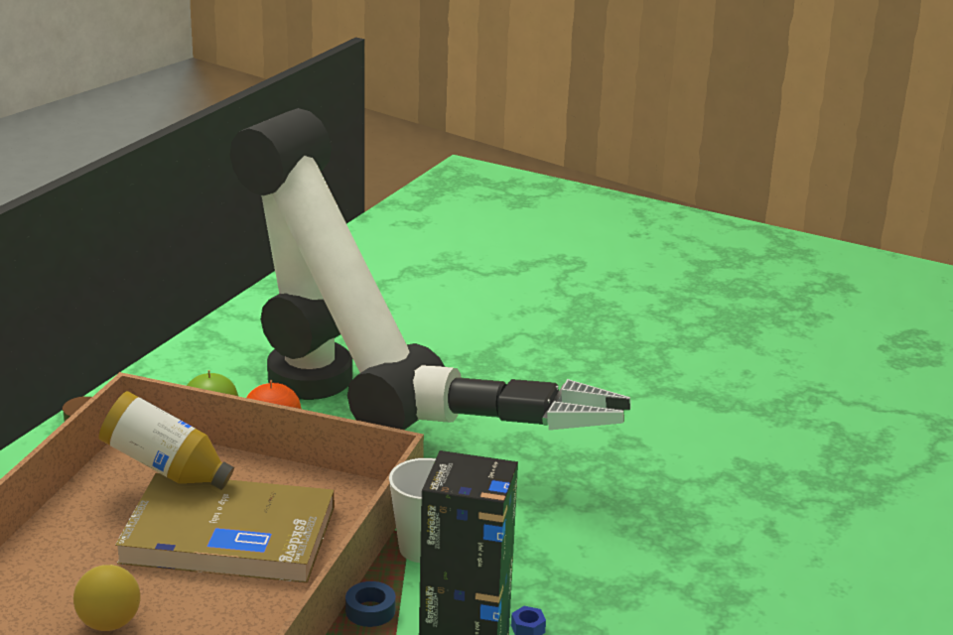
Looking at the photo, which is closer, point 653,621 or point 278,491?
point 653,621

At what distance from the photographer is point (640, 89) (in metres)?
4.930

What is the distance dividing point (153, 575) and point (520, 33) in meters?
3.729

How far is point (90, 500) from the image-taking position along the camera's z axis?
5.813ft

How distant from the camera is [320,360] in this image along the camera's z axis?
1.997 metres

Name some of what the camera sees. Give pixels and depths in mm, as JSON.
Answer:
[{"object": "nut", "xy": [528, 621], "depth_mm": 1603}, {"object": "ball", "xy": [106, 597], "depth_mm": 1530}]

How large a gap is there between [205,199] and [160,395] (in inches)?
25.71

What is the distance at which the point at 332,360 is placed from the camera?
6.616 ft

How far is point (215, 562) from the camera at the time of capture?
5.418 feet

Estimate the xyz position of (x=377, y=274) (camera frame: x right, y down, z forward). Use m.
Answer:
(-0.151, -0.066, 2.336)

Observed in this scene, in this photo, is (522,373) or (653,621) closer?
(653,621)

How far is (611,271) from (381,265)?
0.355 m

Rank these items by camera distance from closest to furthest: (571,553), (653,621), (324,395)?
(653,621) → (571,553) → (324,395)

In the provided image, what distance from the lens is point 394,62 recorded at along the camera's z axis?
5514mm

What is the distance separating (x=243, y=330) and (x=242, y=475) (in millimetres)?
376

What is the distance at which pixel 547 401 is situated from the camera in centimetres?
176.6

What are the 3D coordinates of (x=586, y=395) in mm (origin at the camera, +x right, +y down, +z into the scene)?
(128, 91, 1786)

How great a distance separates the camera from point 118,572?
1549 mm
